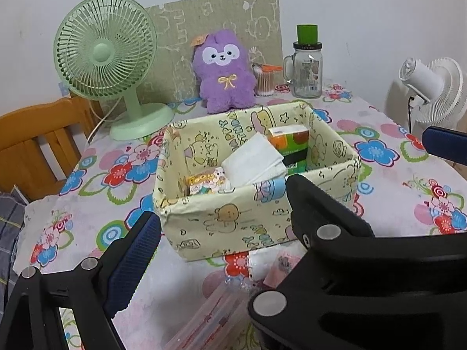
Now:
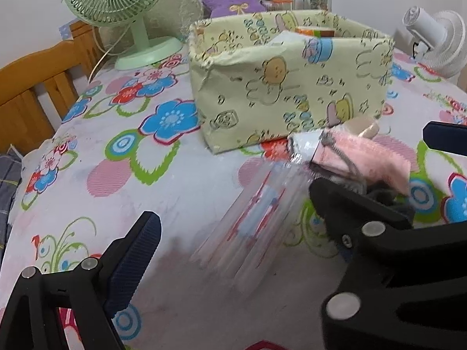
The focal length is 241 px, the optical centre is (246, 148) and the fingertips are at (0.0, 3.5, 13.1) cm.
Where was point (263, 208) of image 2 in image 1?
[212, 326]
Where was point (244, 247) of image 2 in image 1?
out of view
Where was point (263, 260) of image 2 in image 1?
out of view
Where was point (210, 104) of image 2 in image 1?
[174, 234]
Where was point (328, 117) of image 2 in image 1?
[287, 235]
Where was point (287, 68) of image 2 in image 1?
[239, 211]
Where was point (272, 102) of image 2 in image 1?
[230, 231]
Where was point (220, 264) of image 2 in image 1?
out of view
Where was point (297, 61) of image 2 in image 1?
[249, 203]
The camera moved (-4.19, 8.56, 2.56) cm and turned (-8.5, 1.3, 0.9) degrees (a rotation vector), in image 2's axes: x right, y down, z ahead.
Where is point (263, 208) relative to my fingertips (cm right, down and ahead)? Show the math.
Match in image 1: (212, 326)
Lens distortion: too large to triangulate
Depth ≈ 15.7 cm
Right of the camera = (x − centre x) × depth ÷ focal length = (263 − 246) × 15.7 ÷ 241 = 1.1 cm
Down from the camera = (y − centre y) × depth ÷ focal length = (208 − 148) × 15.7 ÷ 241 = 3.9 cm
Offset = (right, down, depth) − fingertips = (1.1, 3.9, 15.7) − (0.0, 3.5, 13.1) = (1.1, 0.4, 2.6) cm
Between the fingers? no
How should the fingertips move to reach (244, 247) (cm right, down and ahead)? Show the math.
Match in image 1: out of view, so can't triangulate
Depth ≈ 13.6 cm
Right of the camera ≈ -0.1 cm
Down from the camera ≈ 5.9 cm
Offset = (right, down, depth) − fingertips = (-0.1, 5.9, 13.6) − (0.0, 3.5, 13.1) = (-0.1, 2.4, 0.5) cm
Between the fingers? no
